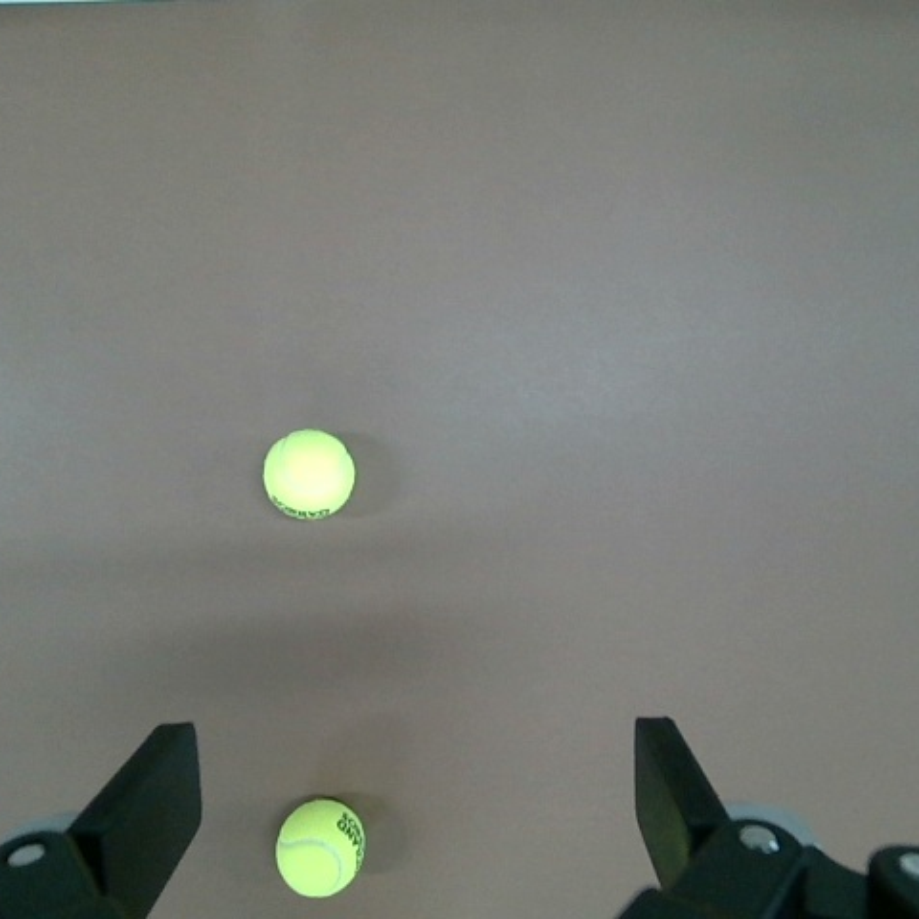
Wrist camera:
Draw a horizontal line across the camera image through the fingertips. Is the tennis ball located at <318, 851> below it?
yes
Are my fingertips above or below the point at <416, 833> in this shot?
above
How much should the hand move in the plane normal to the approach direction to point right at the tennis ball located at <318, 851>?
left 3.7 inches, then down 10.5 inches
